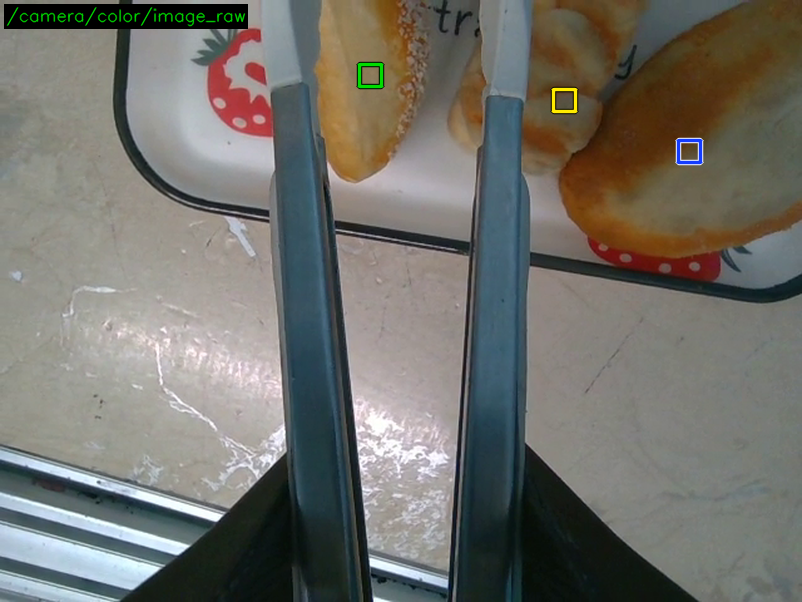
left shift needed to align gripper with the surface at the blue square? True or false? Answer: False
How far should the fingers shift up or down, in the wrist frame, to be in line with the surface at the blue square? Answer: Up: 3.6cm
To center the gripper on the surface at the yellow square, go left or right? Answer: Right
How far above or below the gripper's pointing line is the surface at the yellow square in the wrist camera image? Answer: Up: 5.3cm
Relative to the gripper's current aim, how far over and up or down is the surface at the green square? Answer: Left: 1.5cm, then up: 6.2cm
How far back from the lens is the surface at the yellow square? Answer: 19.4cm
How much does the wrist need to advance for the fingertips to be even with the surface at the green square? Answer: 12.7cm
